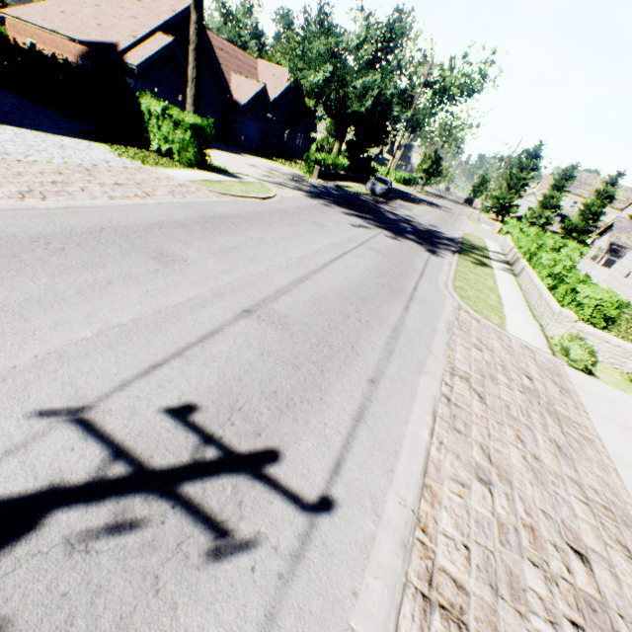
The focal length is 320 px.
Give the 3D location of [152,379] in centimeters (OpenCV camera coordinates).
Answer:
(-210, 82, 405)

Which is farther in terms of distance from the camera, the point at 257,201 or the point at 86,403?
the point at 257,201

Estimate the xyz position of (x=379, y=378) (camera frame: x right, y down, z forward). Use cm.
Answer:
(113, 111, 559)

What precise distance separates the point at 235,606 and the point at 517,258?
71.6ft

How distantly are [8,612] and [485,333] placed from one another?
32.1ft

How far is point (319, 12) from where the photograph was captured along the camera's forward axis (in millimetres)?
29250

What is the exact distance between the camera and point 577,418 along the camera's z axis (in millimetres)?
6590

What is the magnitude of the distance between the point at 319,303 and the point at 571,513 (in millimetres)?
5434

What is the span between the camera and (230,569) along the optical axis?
2.65m

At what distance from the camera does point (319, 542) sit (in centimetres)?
303

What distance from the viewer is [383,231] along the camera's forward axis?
16.8m

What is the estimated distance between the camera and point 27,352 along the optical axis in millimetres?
3824

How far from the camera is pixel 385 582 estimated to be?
292 cm

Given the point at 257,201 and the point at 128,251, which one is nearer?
the point at 128,251

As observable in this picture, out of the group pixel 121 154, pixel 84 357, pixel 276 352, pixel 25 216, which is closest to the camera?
pixel 84 357

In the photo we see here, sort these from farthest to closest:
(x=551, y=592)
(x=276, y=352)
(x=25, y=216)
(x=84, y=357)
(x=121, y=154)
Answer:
(x=121, y=154)
(x=25, y=216)
(x=276, y=352)
(x=84, y=357)
(x=551, y=592)

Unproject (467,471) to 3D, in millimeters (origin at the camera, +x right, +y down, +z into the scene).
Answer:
(2087, 2142, 4352)

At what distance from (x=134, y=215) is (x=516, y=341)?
1111 centimetres

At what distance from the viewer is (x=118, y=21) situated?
19.7 m

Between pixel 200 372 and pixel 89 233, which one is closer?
pixel 200 372

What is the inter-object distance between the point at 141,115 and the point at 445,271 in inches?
622

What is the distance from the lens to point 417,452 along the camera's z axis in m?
4.39

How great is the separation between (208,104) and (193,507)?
30557mm
